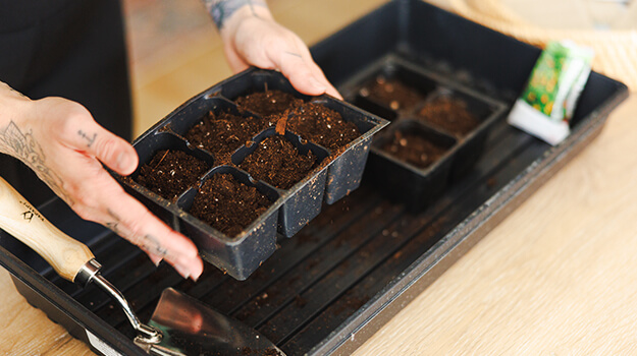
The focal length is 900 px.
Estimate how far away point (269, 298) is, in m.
0.710
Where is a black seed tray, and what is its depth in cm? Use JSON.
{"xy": [282, 200], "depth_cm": 60.5}
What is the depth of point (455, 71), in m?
0.971
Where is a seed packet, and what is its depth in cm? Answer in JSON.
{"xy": [552, 92], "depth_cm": 84.6}
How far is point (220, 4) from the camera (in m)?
0.781
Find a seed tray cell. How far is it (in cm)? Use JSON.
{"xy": [406, 105], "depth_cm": 90.2}
